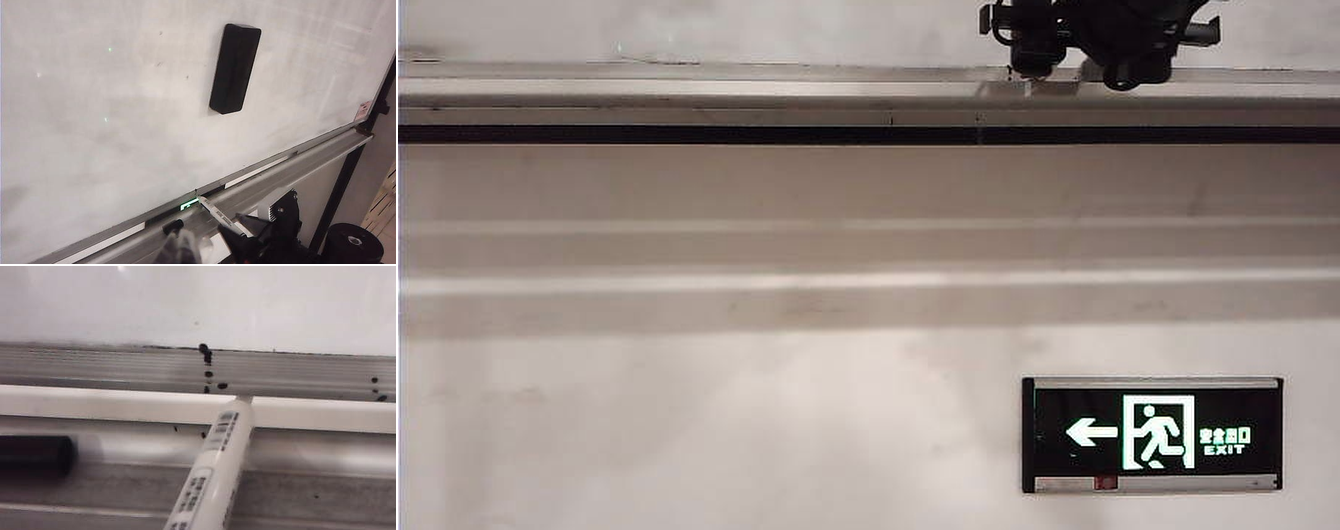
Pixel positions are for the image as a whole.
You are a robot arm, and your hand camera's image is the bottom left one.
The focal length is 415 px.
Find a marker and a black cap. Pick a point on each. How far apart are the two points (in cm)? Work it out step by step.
Marker: at (199, 516), depth ~ 10.2 cm
Black cap: at (22, 455), depth ~ 14.7 cm
Difference in the image plane ~ 6.9 cm
Depth difference = 14.7 - 10.2 = 4.5 cm
Straight-line distance = sqrt(difference in the image plane**2 + depth difference**2) = sqrt(6.9**2 + 4.5**2) = 8.2 cm
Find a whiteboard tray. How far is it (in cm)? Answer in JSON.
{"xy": [394, 488], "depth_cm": 14.6}
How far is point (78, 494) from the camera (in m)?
0.14
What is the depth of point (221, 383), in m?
0.16
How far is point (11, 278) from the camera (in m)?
0.14
